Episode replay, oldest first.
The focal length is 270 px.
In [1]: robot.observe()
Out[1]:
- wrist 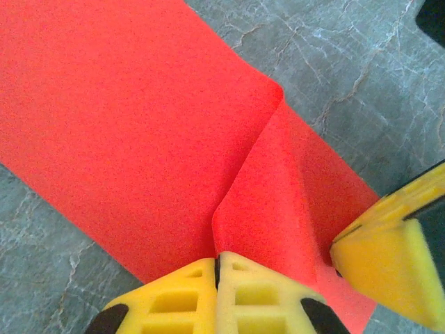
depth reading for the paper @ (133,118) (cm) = 10.3
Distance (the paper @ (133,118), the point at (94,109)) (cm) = 1.4
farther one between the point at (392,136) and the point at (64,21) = point at (392,136)
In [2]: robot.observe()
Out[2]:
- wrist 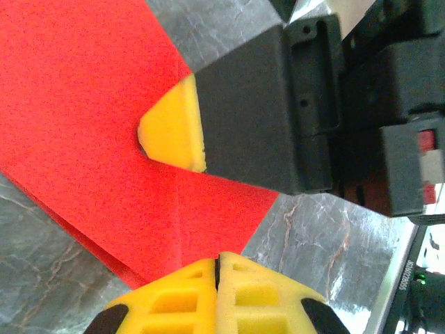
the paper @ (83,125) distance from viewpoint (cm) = 10.8
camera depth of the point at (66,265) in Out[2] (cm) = 10.0
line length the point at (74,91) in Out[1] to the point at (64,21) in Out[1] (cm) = 2.9
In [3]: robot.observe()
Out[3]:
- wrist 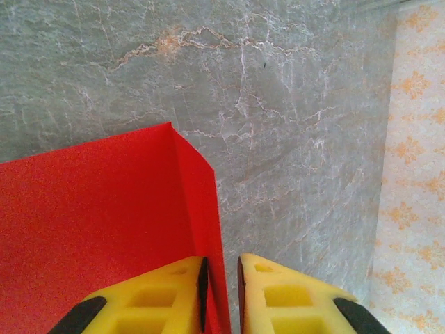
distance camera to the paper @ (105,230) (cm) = 11.2
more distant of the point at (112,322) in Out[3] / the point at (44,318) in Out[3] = point at (44,318) in Out[3]
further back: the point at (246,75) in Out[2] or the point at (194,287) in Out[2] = point at (246,75) in Out[2]
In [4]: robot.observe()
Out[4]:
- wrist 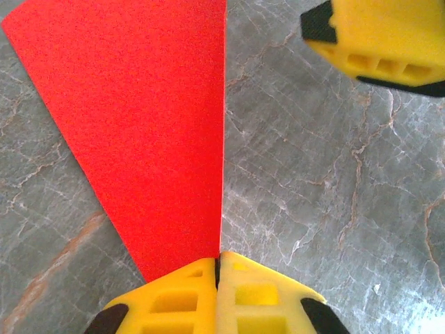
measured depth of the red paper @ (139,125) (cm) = 13.1
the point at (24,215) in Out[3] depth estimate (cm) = 9.3
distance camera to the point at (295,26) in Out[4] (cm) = 19.7
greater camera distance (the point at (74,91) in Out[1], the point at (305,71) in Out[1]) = point at (305,71) in Out[1]
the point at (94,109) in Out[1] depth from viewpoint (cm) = 10.0
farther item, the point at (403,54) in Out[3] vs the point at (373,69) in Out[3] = point at (403,54) in Out[3]
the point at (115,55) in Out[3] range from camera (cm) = 11.6
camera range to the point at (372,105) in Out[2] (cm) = 7.7
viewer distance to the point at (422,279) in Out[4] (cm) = 16.8
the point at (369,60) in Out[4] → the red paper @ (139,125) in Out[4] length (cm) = 10.7
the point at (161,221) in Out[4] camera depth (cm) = 12.3
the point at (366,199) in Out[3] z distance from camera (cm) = 46.6
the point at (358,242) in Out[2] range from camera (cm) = 24.8
